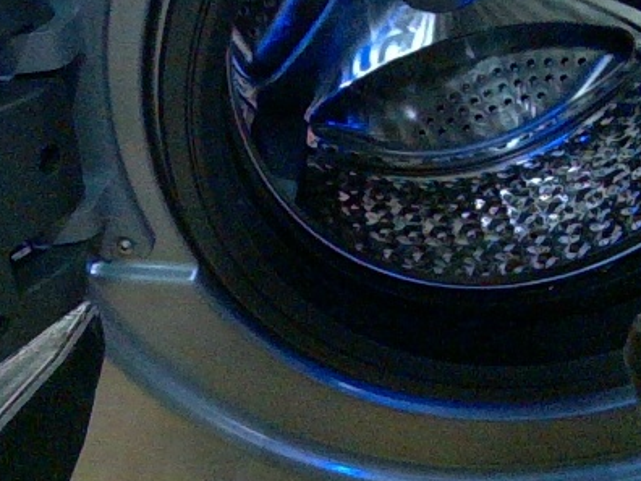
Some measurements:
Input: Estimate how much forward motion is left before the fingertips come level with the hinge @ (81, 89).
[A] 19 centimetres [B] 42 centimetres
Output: [A] 19 centimetres
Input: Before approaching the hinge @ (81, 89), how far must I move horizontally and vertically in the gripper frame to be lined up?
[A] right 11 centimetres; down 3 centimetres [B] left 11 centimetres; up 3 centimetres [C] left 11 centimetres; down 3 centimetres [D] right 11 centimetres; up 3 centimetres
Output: [C] left 11 centimetres; down 3 centimetres
